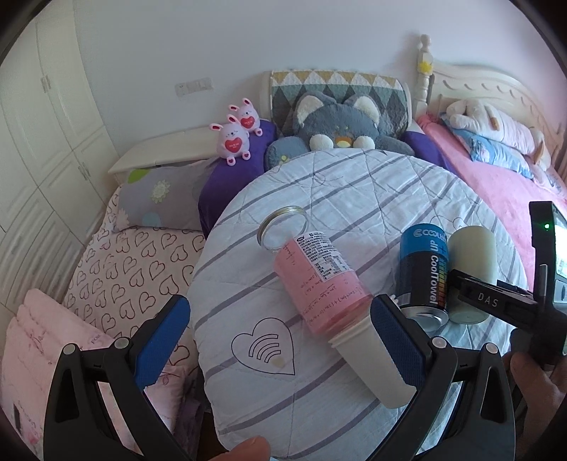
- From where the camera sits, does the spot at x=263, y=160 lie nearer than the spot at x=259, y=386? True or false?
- false
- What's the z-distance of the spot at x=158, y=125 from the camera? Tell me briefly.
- The depth is 124.3cm.
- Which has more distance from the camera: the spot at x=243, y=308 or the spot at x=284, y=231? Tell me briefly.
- Probably the spot at x=284, y=231.
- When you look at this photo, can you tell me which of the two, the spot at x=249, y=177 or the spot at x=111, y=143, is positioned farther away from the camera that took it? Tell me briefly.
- I think the spot at x=111, y=143.
